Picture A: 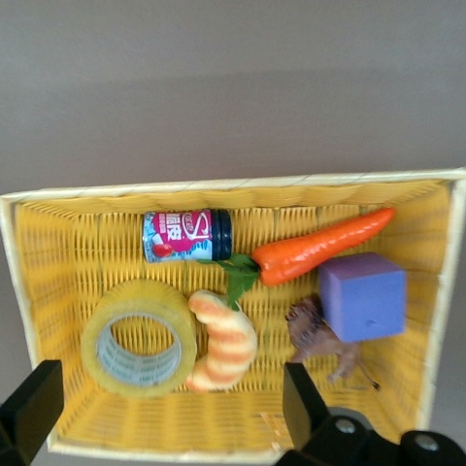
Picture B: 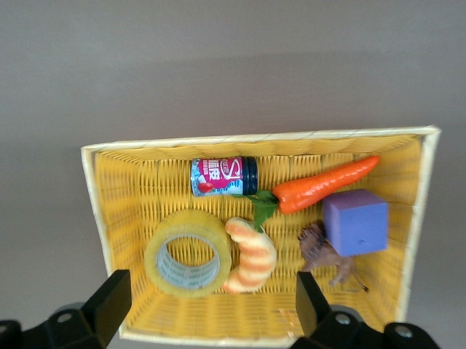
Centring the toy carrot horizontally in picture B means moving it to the left.
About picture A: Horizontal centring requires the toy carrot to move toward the left.
